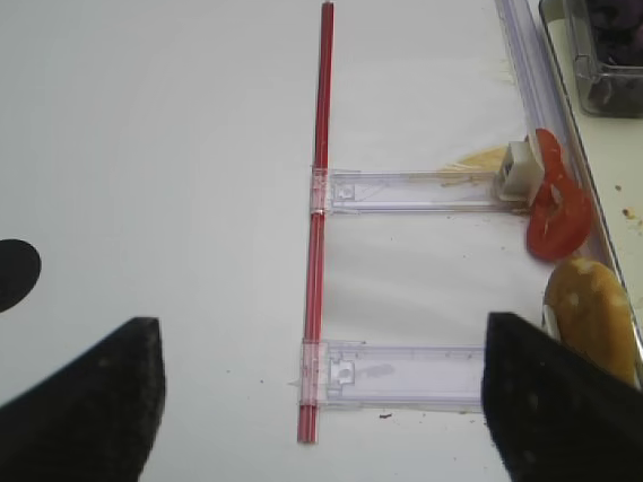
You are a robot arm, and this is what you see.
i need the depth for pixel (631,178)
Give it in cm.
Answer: 39.5 centimetres from the camera.
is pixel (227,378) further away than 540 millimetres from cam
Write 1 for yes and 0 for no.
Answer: 0
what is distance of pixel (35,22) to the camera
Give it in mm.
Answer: 542 millimetres from the camera.
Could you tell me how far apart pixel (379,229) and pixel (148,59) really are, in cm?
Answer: My estimate is 27.7 centimetres.
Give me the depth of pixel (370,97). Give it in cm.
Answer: The camera is 45.8 centimetres from pixel (370,97).
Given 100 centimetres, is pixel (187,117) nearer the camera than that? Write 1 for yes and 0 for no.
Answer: 1
